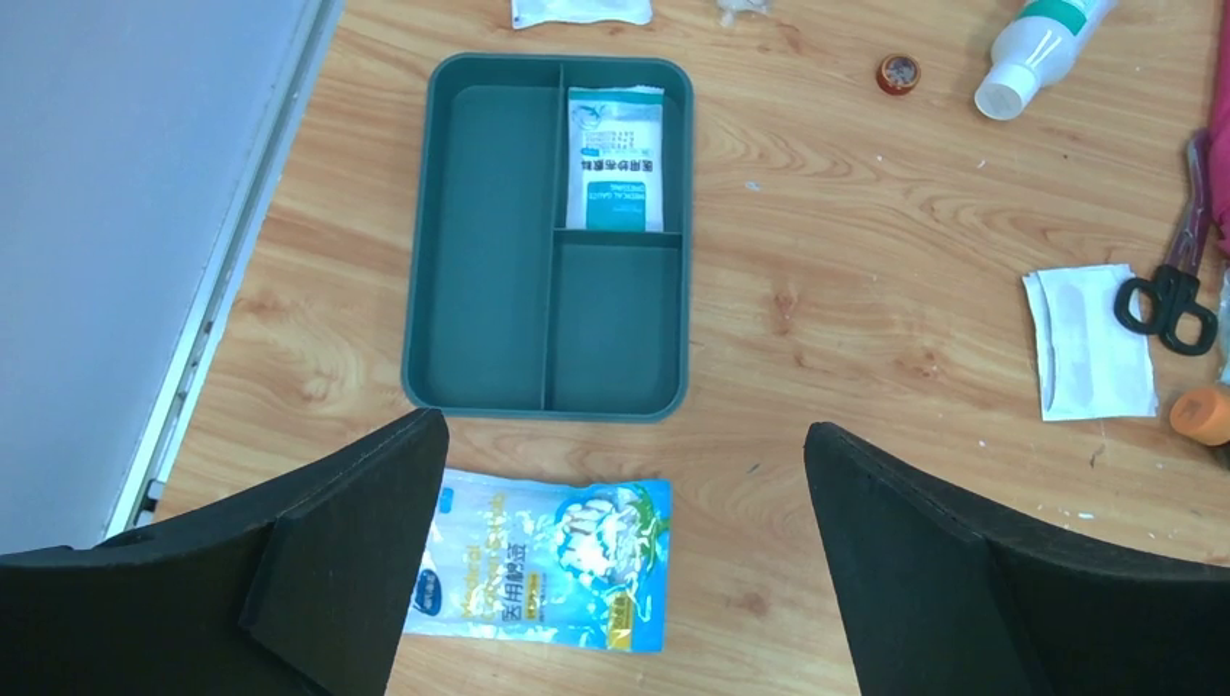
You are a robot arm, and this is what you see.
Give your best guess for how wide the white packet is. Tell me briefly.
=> The width of the white packet is 5.7 cm.
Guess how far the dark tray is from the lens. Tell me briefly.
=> From the lens, the dark tray is about 35.9 cm away.
